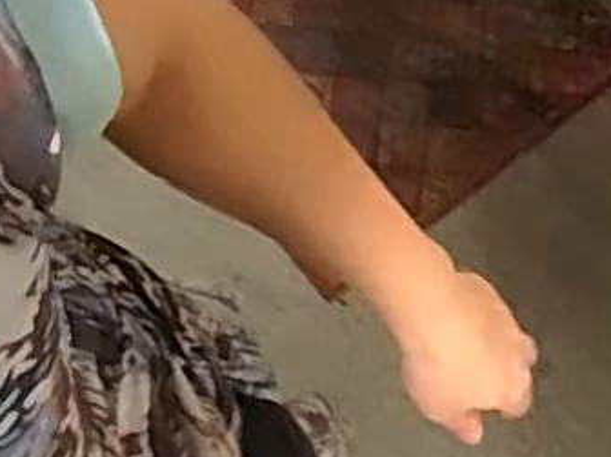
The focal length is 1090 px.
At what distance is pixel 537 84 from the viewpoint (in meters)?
1.61

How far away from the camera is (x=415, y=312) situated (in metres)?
0.54

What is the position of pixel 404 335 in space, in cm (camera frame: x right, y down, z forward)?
(5.0, 5.3, 55.6)

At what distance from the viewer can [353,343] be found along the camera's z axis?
4.934 ft

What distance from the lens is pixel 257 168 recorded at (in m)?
0.48

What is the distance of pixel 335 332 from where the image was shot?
151.1cm

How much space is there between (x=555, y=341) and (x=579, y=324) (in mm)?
42

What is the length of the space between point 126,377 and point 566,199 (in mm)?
1248

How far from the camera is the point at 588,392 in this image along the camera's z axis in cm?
144.7

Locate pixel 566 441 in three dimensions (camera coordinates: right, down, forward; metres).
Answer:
(0.333, 0.269, 1.416)

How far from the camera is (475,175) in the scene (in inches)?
59.73

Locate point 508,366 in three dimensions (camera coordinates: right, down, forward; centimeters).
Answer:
(10.5, 7.1, 57.2)

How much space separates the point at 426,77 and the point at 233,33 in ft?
3.86

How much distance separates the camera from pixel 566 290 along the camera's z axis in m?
1.52

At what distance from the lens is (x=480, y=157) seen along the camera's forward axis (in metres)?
1.53
